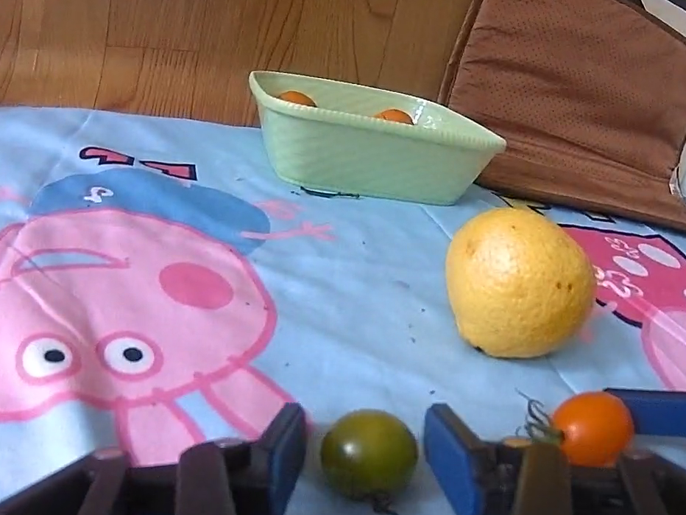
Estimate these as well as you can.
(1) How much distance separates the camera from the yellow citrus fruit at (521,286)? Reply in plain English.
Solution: Around 203 millimetres.
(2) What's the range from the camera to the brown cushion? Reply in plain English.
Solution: Maybe 567 millimetres.
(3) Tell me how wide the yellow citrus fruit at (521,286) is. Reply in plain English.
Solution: That'd be about 61 millimetres.
